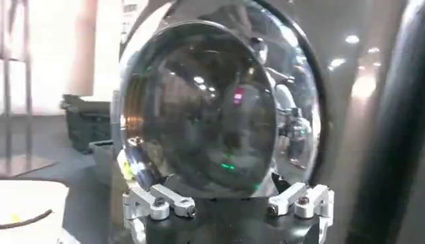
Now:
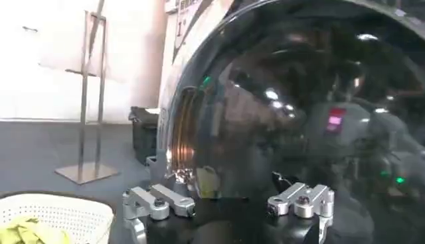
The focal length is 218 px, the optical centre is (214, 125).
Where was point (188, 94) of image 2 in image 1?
[135, 80]
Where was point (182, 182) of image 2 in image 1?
[134, 145]
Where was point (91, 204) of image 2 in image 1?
[41, 184]
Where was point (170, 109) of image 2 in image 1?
[121, 92]
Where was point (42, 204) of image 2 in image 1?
out of view
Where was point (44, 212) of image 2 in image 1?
out of view
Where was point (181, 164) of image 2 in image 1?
[132, 133]
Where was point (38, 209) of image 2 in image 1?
out of view
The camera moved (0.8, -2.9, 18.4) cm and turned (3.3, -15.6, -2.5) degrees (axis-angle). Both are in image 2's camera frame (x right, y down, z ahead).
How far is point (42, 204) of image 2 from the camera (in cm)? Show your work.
Match in image 1: out of view, so can't triangulate
Depth by eye ≈ 73.5 cm
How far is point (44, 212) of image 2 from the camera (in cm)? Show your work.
Match in image 1: out of view, so can't triangulate
Depth by eye ≈ 73.3 cm
